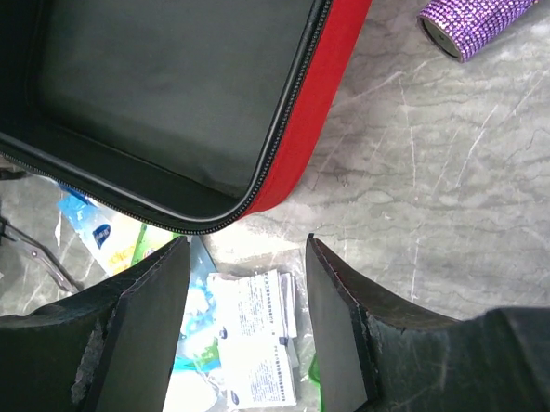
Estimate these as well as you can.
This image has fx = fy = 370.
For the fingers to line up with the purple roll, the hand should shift 106 mm to the right.
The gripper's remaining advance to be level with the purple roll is 100 mm.
